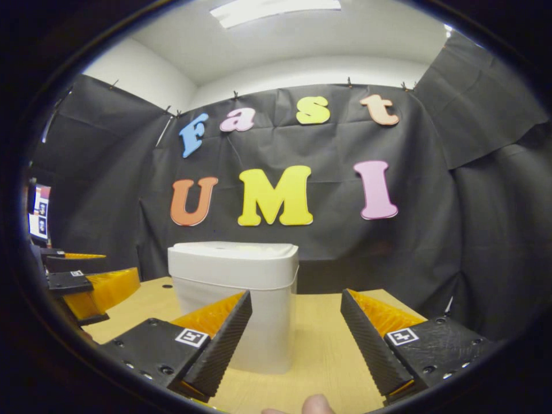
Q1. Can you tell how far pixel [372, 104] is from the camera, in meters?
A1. 0.757

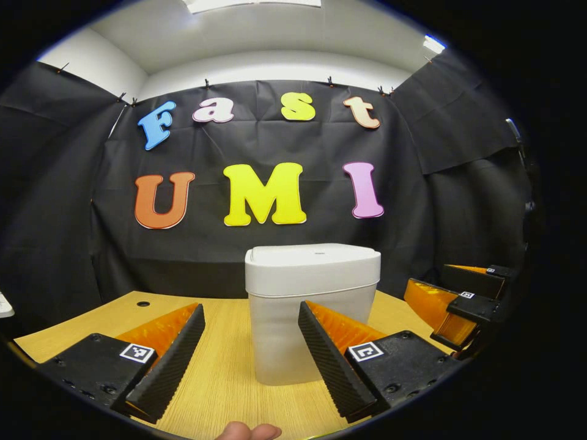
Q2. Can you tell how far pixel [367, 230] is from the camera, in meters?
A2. 0.848

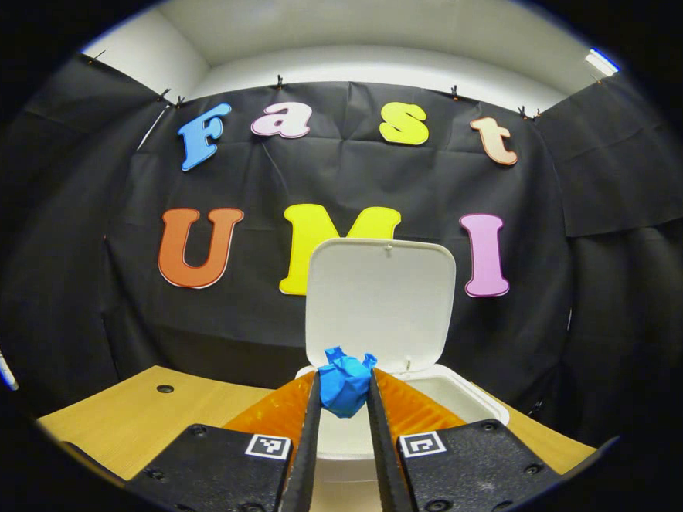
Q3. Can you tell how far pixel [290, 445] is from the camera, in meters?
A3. 0.057

